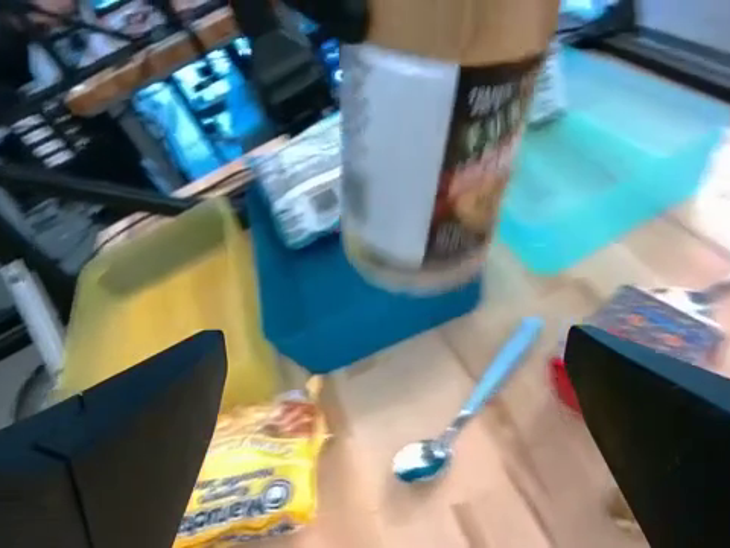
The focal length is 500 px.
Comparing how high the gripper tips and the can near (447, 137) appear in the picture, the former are lower.
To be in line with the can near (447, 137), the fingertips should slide 0.5 inches right.
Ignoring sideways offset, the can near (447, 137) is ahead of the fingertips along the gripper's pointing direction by 1.6 inches.
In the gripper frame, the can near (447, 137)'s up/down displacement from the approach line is 1.7 inches up.
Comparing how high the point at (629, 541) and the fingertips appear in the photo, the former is lower.
